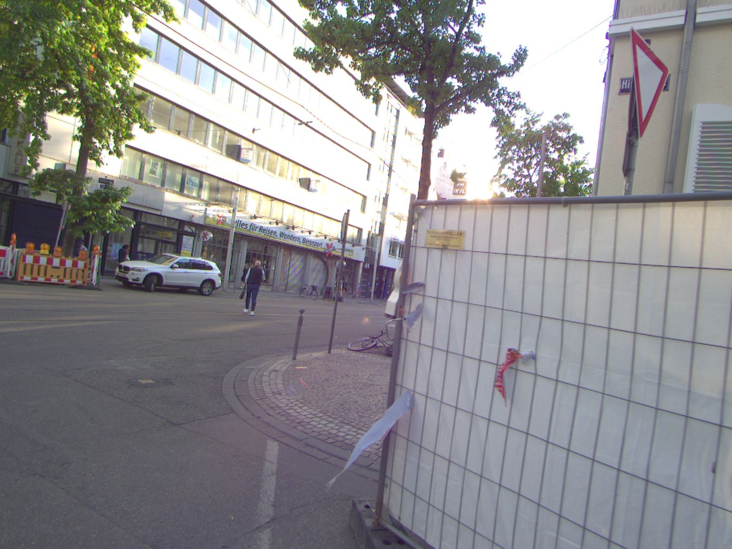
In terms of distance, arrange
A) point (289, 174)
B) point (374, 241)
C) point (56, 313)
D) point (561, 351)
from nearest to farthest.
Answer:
point (561, 351) → point (56, 313) → point (289, 174) → point (374, 241)

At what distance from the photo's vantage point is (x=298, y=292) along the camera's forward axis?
38032 millimetres

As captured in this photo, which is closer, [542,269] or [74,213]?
[542,269]

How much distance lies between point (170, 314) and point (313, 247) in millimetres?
25132

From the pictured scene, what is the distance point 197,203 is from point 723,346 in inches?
1141

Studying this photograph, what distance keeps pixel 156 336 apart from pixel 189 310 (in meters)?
5.52

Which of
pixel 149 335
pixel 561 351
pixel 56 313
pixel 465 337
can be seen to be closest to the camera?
pixel 561 351

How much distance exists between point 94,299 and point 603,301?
14.9m

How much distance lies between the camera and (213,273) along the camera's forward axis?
76.2 feet

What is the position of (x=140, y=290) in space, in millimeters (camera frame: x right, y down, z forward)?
(-9996, 696, 20689)

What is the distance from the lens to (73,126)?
2184cm

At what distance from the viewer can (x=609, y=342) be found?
5.97 feet

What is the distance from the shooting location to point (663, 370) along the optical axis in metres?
1.64

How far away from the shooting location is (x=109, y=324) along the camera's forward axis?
9.53 metres

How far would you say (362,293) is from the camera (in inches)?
1914

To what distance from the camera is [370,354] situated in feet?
32.7

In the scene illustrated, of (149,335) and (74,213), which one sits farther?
(74,213)

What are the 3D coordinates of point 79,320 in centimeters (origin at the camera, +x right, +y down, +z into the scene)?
(-597, 93, 980)

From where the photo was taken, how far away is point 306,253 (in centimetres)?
3832

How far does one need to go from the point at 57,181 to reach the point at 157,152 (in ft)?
26.3

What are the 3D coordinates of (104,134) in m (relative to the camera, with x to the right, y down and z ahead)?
(-9.89, -5.09, 17.92)

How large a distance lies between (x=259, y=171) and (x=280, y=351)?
972 inches

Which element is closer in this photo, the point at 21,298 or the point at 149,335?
the point at 149,335
